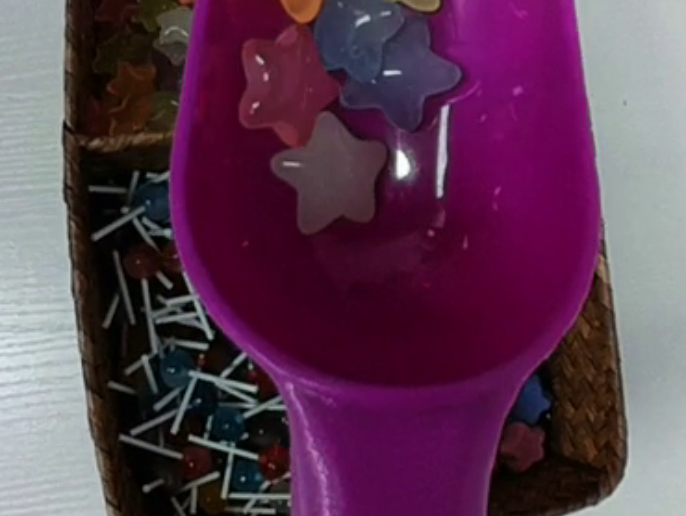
Is the spot at <562, 461> farther from the camera than the spot at <364, 182>, or is it the other way around?
spot at <562, 461>
Order the spot at <260, 179> and the spot at <497, 476> by distance to the camera: which is closest?
spot at <260, 179>
how about the spot at <369, 223>, is it farther than 2 inches from the camera
Yes.
